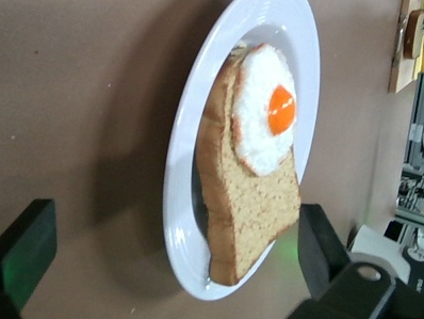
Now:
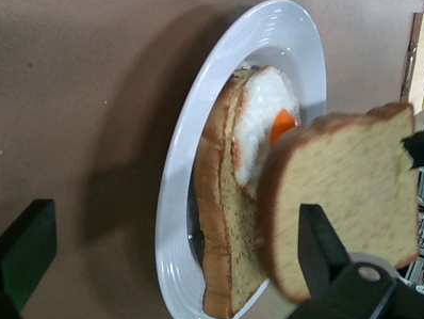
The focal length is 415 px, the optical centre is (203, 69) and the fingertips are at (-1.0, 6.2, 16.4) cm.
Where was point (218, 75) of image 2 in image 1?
[217, 56]
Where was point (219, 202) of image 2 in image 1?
[221, 176]
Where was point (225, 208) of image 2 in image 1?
[227, 182]
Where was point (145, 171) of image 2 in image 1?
[149, 152]
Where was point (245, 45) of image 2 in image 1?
[242, 25]
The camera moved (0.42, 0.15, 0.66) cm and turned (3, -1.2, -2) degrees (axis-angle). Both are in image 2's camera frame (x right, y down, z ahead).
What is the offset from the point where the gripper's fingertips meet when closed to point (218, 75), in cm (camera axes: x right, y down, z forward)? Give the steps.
Match in image 1: (217, 56)
Lens distortion: small
Without the rotation = (217, 56) rotated by (-3, 1.2, 2) degrees = (226, 78)
Disparity in x = 226 − 218 = 8 px, too small to triangulate
Depth ≈ 22.3 cm
Right of the camera = (x − centre x) × depth ÷ focal length = (218 − 203) × 22.3 ÷ 415 = 0.8 cm
Down from the camera = (y − centre y) × depth ÷ focal length = (75 − 69) × 22.3 ÷ 415 = 0.3 cm
From the fingertips = (right, down, depth) − fingertips = (0.8, 0.3, 22.3) − (-1.0, 6.2, 16.4) = (1.8, -5.9, 5.9) cm
Is that point where the fingertips would close? no
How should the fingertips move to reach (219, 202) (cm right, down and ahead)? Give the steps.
Match in image 1: (221, 176)
Lens distortion: small
Without the rotation = (221, 176) rotated by (-3, 1.2, 2) degrees = (226, 200)
Disparity in x = 226 − 219 = 7 px, too small to triangulate
Depth ≈ 24.3 cm
Right of the camera = (x − centre x) × depth ÷ focal length = (219 − 203) × 24.3 ÷ 415 = 0.9 cm
Down from the camera = (y − centre y) × depth ÷ focal length = (202 − 69) × 24.3 ÷ 415 = 7.8 cm
From the fingertips = (right, down, depth) − fingertips = (0.9, 7.8, 24.3) − (-1.0, 6.2, 16.4) = (1.9, 1.6, 7.9) cm
Is that point where the fingertips would close? no
